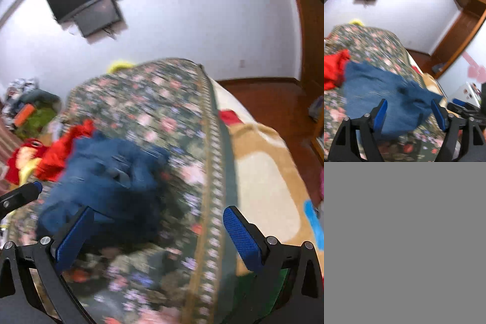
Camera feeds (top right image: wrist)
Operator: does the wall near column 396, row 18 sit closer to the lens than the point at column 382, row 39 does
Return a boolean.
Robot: False
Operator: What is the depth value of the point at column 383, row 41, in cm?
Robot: 52.0 centimeters
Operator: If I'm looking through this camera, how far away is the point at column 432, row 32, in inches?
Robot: 62.1 inches
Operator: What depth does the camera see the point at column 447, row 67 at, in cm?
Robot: 111.2 centimeters
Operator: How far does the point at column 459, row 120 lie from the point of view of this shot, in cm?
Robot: 5.9 centimeters
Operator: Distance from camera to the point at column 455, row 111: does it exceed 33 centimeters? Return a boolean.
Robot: False
